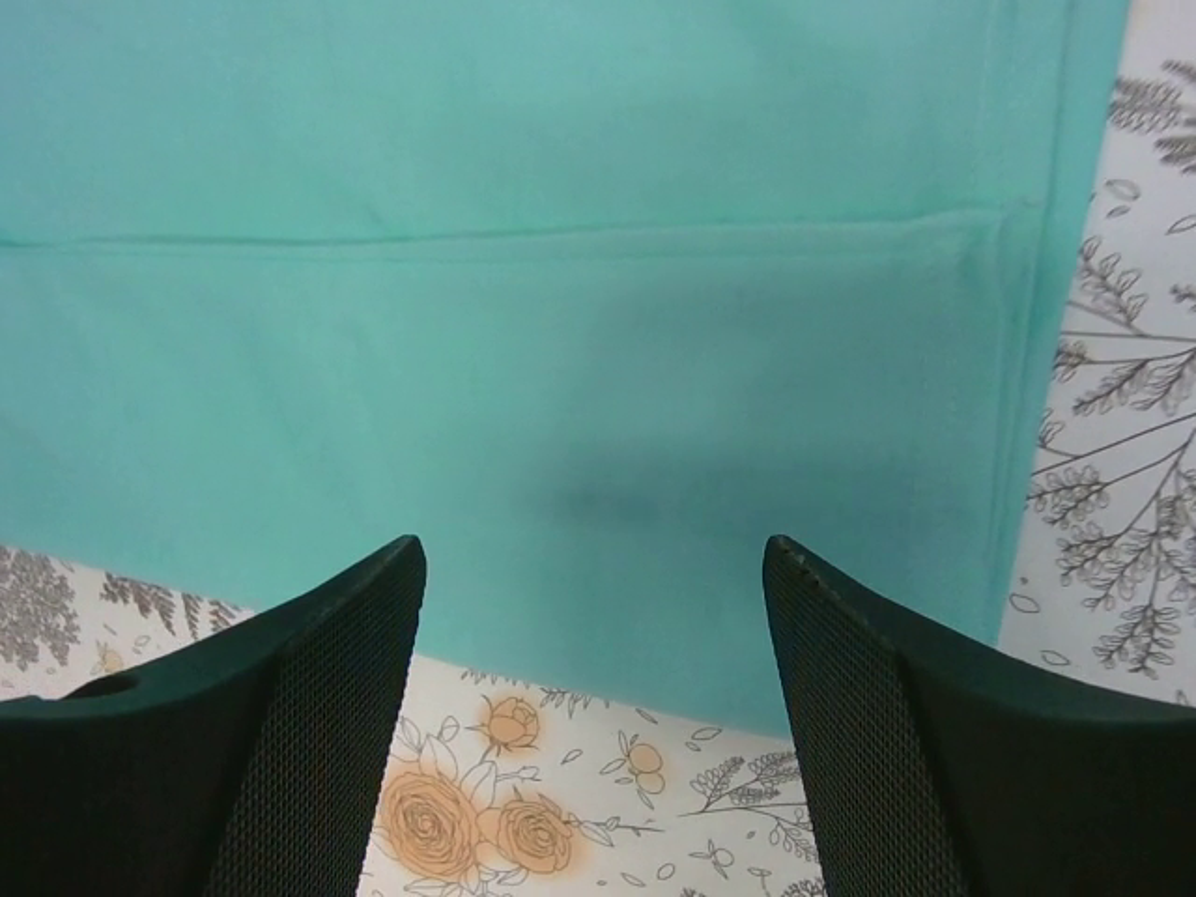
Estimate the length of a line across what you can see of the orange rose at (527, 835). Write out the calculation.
True span ≈ 3.2 cm
Opposite edges: (480, 824), (571, 846)
Span in pixels = √((571 - 480)² + (846 - 824)²) = 94 px
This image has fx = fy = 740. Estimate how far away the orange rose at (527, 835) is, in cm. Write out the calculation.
Distance from the camera = focal length · true span / span in pixels = 740 · 3.2 / 94 = 25.2 cm
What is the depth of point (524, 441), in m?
0.22
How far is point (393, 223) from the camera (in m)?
0.22
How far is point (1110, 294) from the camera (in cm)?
16.1
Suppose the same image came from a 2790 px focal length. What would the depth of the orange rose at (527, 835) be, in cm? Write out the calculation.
Distance from the camera = focal length · true span / span in pixels = 2790 · 3.2 / 94 = 95.0 cm
